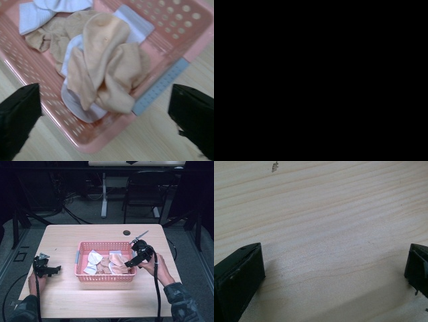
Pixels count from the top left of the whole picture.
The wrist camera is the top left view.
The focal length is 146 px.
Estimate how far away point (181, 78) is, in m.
0.230
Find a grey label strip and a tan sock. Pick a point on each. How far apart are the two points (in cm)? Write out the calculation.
Grey label strip: pixel (160, 86), depth ≈ 14.8 cm
Tan sock: pixel (53, 37), depth ≈ 23.7 cm
Gap across the image ≈ 15.2 cm
Depth gap = 23.7 − 14.8 = 8.9 cm
Total distance = √(gap across the image² + depth gap²) = √(15.2² + 8.9²) = 17.6 cm
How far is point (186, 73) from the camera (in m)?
0.231
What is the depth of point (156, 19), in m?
0.226
